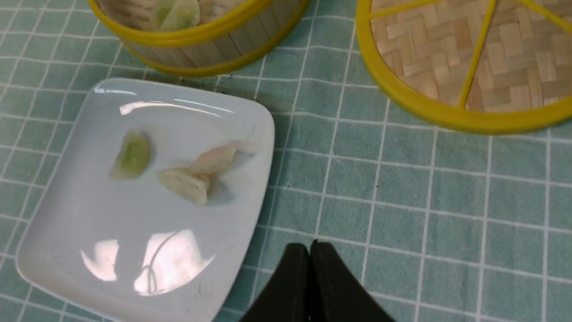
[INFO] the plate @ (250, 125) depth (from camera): 416 mm
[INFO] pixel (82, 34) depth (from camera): 526 mm
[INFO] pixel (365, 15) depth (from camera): 426 mm
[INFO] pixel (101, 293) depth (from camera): 402 mm
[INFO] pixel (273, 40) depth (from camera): 449 mm
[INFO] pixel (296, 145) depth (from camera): 411 mm
